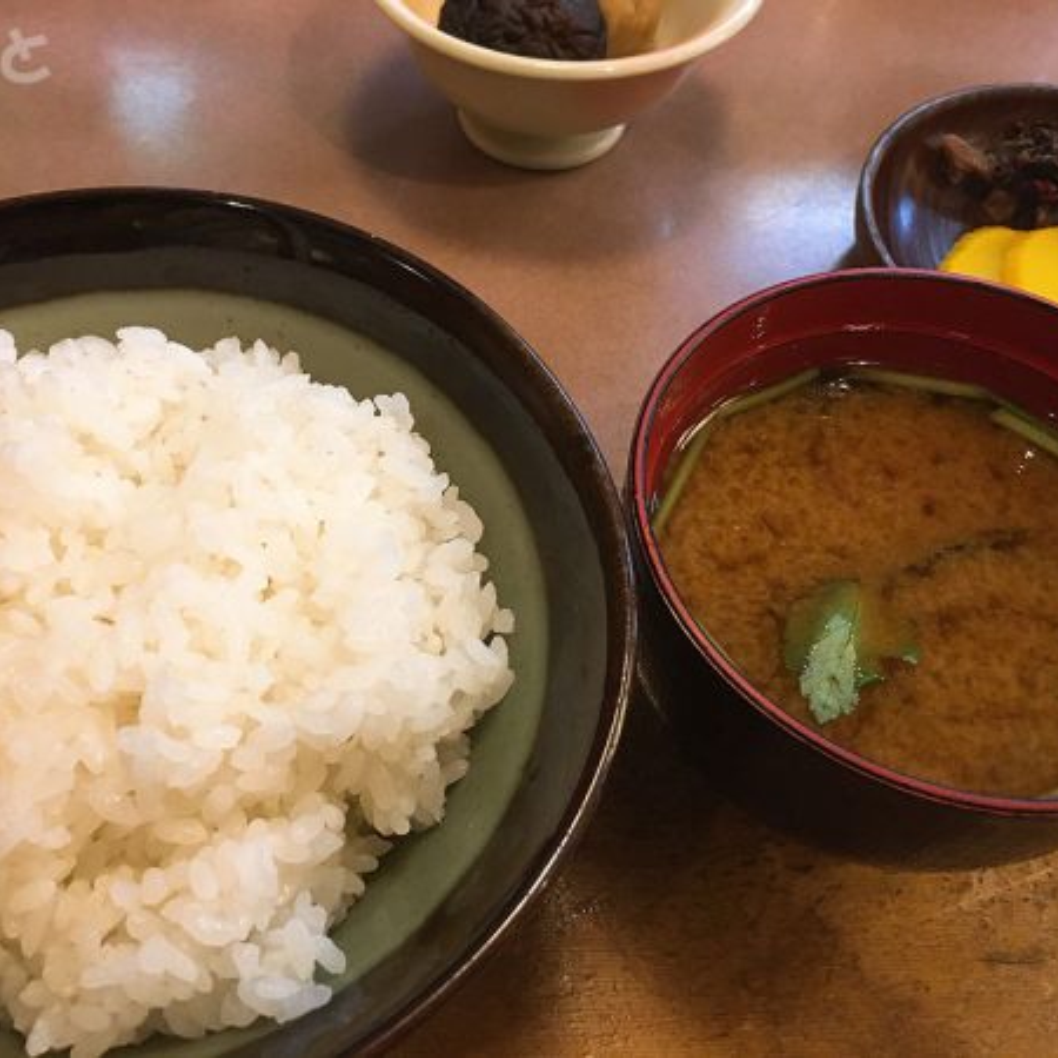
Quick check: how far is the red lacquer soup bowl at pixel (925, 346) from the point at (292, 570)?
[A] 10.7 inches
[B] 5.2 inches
B
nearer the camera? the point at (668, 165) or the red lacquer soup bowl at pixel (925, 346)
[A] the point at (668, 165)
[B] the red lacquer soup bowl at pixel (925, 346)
B
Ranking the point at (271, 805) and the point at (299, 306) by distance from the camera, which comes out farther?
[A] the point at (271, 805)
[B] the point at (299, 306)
B
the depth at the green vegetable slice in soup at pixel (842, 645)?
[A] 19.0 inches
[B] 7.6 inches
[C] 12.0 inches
C
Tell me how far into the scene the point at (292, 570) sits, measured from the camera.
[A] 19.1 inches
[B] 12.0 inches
B
